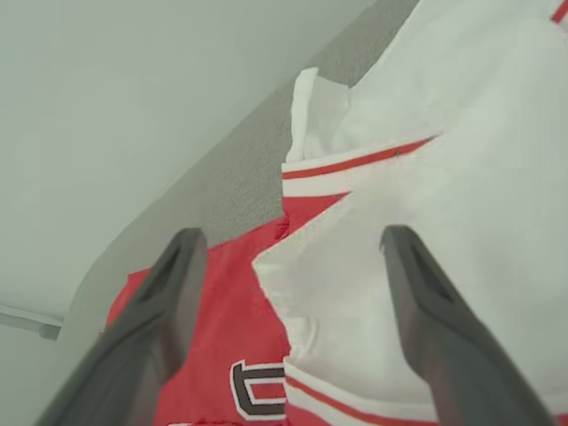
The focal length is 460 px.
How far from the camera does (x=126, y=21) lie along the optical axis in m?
0.470

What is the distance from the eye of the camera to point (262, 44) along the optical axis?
1.588 feet

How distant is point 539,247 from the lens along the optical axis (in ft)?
0.452

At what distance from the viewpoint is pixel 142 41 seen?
0.489 m

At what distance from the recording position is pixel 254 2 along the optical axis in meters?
0.447

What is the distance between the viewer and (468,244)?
15.5 centimetres

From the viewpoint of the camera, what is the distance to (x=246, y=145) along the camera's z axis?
0.362 m

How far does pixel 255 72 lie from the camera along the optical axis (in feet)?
1.688

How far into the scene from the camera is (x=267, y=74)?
1.691 ft
